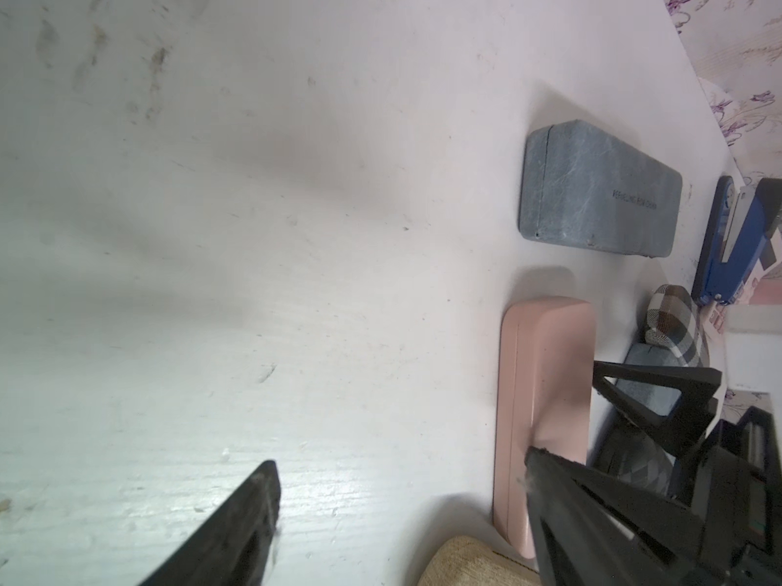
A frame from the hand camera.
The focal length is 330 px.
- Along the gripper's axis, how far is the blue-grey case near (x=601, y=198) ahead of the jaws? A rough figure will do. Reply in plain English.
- The forward offset of the blue-grey case near (x=601, y=198) from the gripper's fingertips along the gripper's axis is 0.15 m.
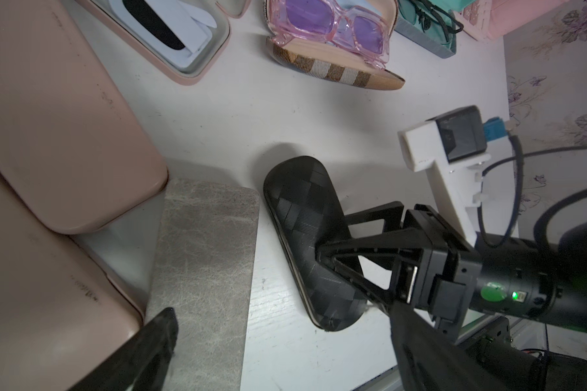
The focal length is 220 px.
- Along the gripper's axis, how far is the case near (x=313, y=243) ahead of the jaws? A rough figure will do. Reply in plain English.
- The forward offset of the case near (x=313, y=243) from the gripper's fingertips along the gripper's axis is 0.09 m.
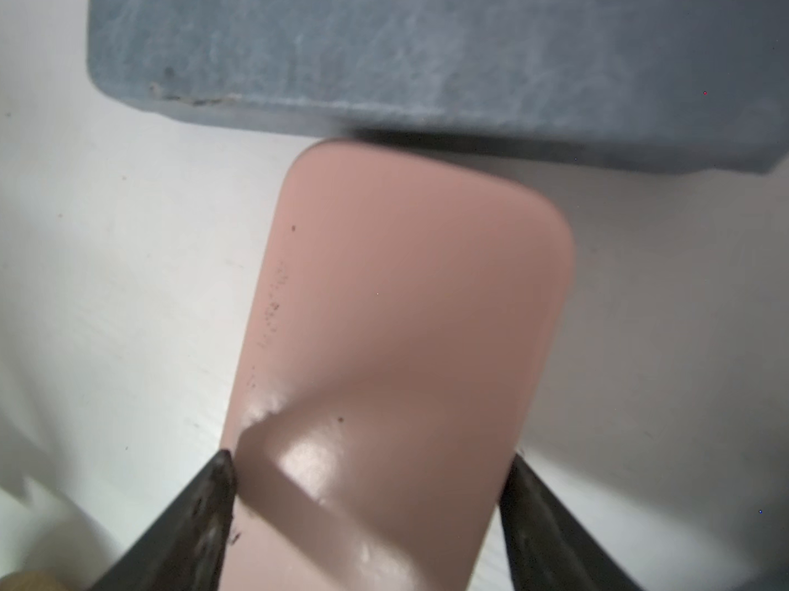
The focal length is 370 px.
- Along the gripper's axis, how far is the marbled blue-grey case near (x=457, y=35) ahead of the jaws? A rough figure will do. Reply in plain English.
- The forward offset of the marbled blue-grey case near (x=457, y=35) from the gripper's fingertips along the gripper's axis is 0.02 m.
